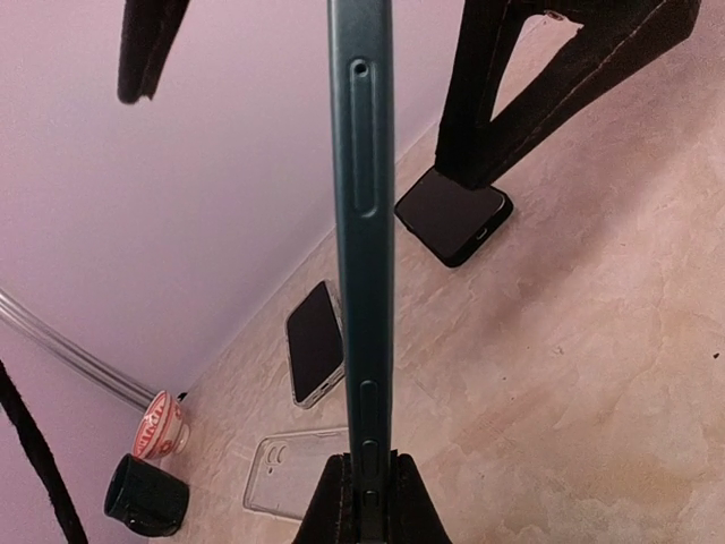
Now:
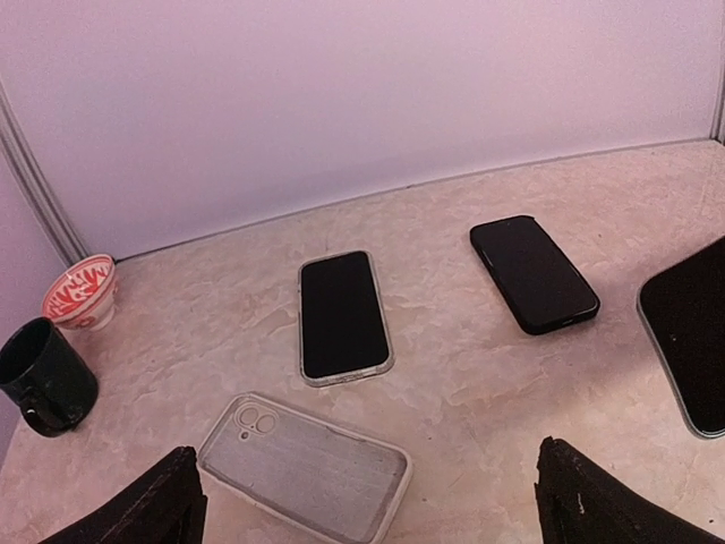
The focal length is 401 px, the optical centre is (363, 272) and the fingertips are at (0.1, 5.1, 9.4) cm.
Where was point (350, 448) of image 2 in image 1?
[332, 443]
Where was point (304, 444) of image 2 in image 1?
[304, 457]
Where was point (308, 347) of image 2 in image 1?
[296, 379]
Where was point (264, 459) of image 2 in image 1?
[282, 482]
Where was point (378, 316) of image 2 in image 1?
[336, 324]
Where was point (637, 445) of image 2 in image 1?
[583, 313]
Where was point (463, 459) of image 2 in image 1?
[417, 412]
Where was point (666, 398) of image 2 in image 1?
[608, 245]
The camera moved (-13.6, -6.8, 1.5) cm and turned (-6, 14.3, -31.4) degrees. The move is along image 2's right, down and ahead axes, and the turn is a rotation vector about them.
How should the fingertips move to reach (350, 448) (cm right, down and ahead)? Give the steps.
Same point in image 1: (332, 443)
Lens distortion: small
With the camera's turn undone = (332, 443) rotated by (6, -14.3, 31.4) degrees = (156, 338)
Shift in x = 156 - 350 = -194 px
Pixels from centre = 156 - 363 = -207 px
Depth = (focal length * move right - pixels from centre * move ahead) / shift = (401 * (-13.6) - (-207) * 1.5) / (-194) = (-5453.6 - (-310.5)) / (-194) = -5143.1 / (-194) = 26.5 cm
Right of the camera ≈ -0.9 cm
Down from the camera ≈ 12.4 cm
Offset = (right, down, depth) - fingertips = (-0.9, 12.4, 26.5) - (0.1, 5.1, 9.4) = (-1.0, 7.3, 17.1) cm
Between the fingers? no
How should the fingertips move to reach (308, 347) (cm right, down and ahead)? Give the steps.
Same point in image 1: (296, 379)
Lens distortion: small
With the camera's turn undone = (296, 379) rotated by (6, -14.3, 31.4) degrees = (154, 263)
Shift in x = 154 - 308 = -154 px
Pixels from centre = 154 - 363 = -209 px
Depth = (focal length * move right - pixels from centre * move ahead) / shift = (401 * (-13.6) - (-209) * 1.5) / (-154) = (-5453.6 - (-313.5)) / (-154) = -5140.1 / (-154) = 33.4 cm
Right of the camera = (x - centre x) * depth / focal length = (308 - 363) * 33.4 / 401 = -4.6 cm
Down from the camera = (y - centre y) * depth / focal length = (347 - 272) * 33.4 / 401 = 6.2 cm
Offset = (right, down, depth) - fingertips = (-4.6, 6.2, 33.4) - (0.1, 5.1, 9.4) = (-4.7, 1.1, 24.0) cm
Between the fingers? no
